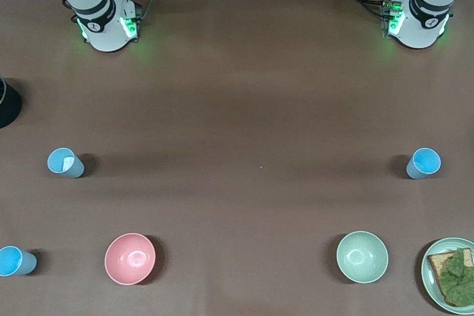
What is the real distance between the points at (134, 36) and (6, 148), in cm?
54.5
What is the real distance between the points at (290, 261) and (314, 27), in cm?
79.6
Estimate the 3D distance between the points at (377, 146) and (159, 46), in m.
0.802
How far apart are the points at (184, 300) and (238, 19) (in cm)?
93.3
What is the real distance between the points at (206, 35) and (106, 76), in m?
0.365
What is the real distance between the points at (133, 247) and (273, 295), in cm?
41.1
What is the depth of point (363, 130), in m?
1.160
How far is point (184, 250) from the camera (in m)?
1.047
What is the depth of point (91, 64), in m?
1.264
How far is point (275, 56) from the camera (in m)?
1.240
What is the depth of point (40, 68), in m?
1.261
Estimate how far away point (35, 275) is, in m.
1.030
